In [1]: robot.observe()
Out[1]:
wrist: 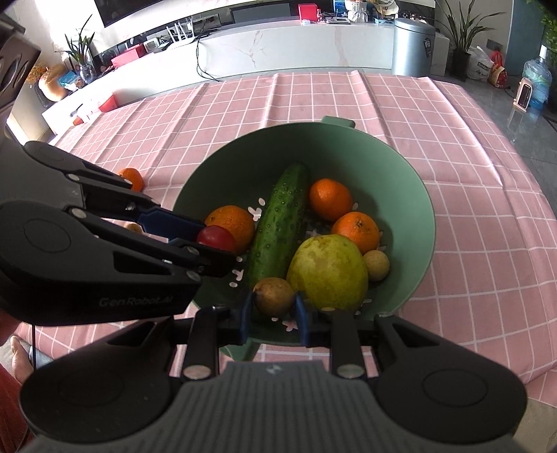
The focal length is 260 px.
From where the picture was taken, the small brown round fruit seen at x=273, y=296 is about 5.4 inches away.
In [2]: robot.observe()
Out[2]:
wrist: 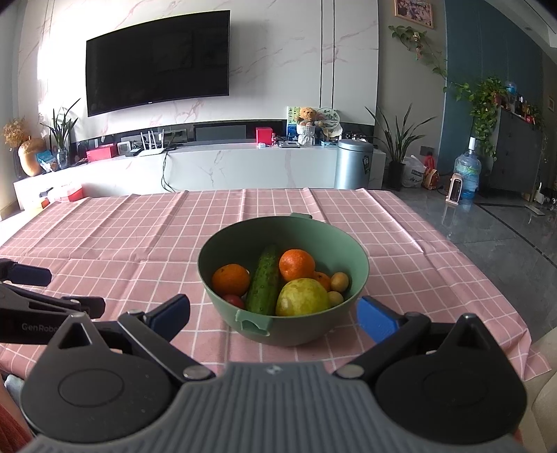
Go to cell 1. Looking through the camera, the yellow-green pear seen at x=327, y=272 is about 6.6 inches away.
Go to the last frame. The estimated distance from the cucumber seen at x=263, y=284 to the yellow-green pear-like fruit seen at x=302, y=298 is 2.2 inches.
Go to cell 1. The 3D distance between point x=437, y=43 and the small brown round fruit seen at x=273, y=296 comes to 73.6 inches.
